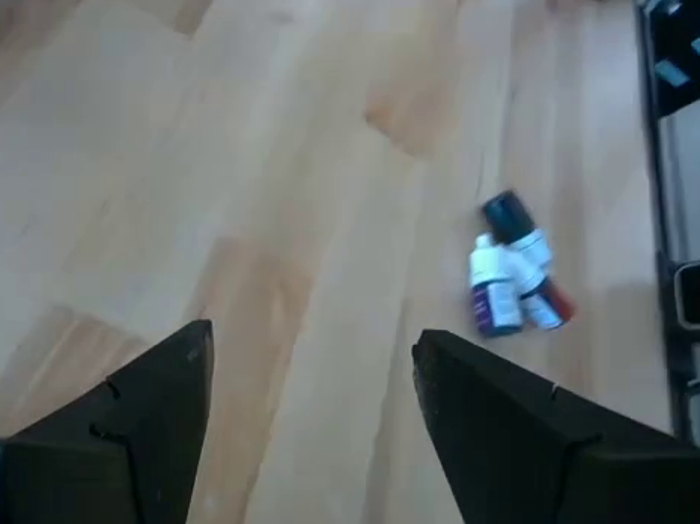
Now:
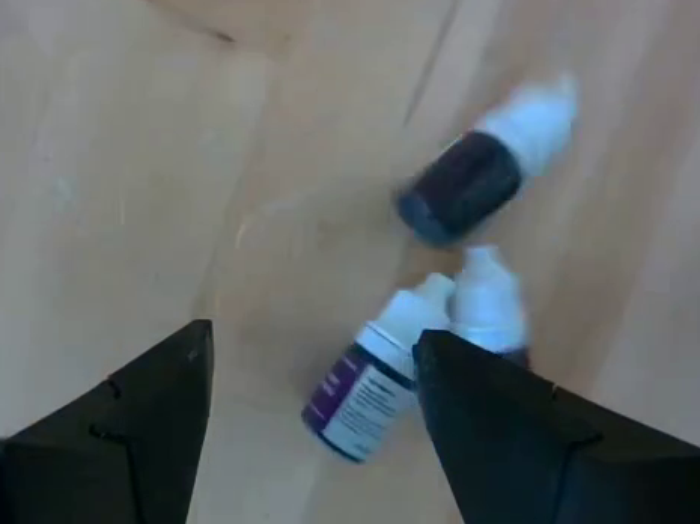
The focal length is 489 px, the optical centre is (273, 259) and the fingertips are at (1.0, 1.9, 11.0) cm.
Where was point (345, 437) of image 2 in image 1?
[503, 318]
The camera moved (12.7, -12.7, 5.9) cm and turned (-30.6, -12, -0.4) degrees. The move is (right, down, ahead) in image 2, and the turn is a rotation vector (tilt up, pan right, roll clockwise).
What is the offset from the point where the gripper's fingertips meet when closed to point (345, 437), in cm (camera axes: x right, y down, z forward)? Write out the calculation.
Same point in image 1: (503, 318)
Lens distortion: small
With the camera's turn undone = (503, 318) rotated by (30.6, 12, 0.4) degrees = (676, 34)
Parallax in y = 34 - 437 = -403 px
Pixels from centre = 34 - 259 = -225 px
Depth = (focal length × move down - pixels from centre × move ahead) / parallax = (489 × (-12.7) - (-225) × 5.9) / (-403) = (-6210.3 - (-1327.5)) / (-403) = -4882.8 / (-403) = 12.1 cm
Right of the camera = (x - centre x) × depth / focal length = (345 - 273) × 12.1 / 489 = 1.8 cm
Down from the camera = (y - centre y) × depth / focal length = (437 - 259) × 12.1 / 489 = 4.4 cm
Offset = (right, down, depth) - fingertips = (1.8, 4.4, 12.1) - (1.0, 1.9, 11.0) = (0.8, 2.5, 1.1) cm
If I closed now, would that point be between the fingertips? no
